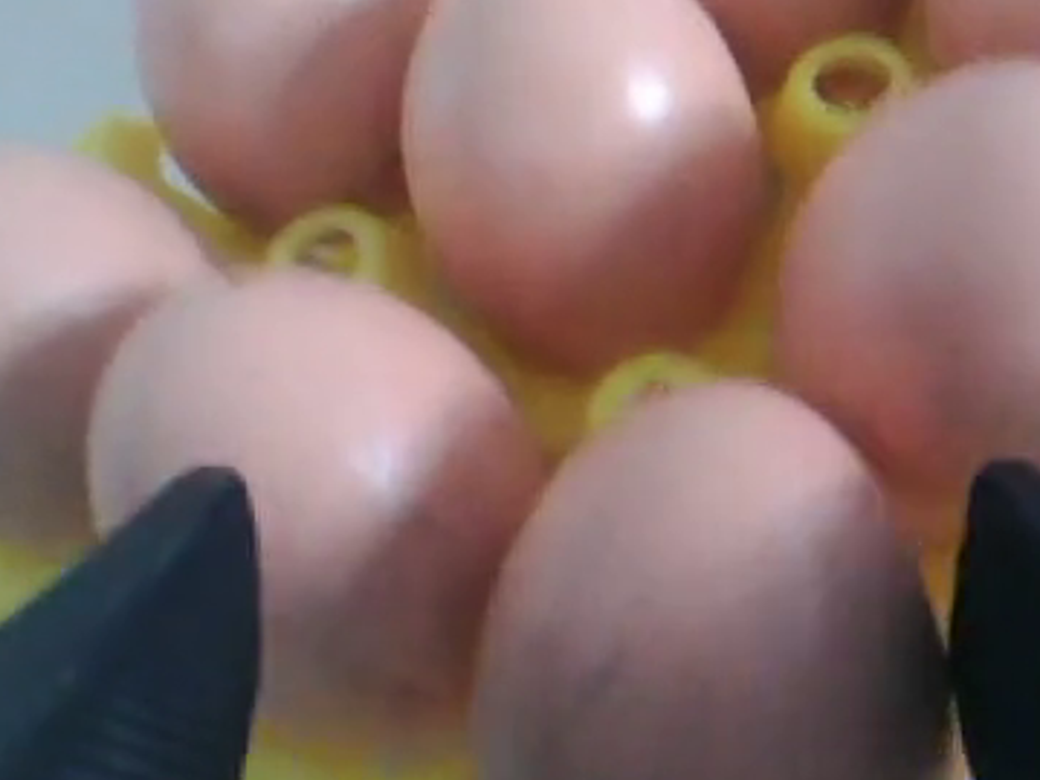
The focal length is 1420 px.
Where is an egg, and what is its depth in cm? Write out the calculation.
Location: (705, 708)
Endpoints: (479, 661), (942, 661)
Span in the image = 942 - 479 = 463 px
Physical span ≈ 3.7 cm
Depth = focal length * physical span / span in the image = 1420 * 3.7 / 463 = 11.3 cm
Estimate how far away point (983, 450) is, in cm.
13.0
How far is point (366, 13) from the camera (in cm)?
17.1
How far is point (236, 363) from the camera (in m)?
0.133
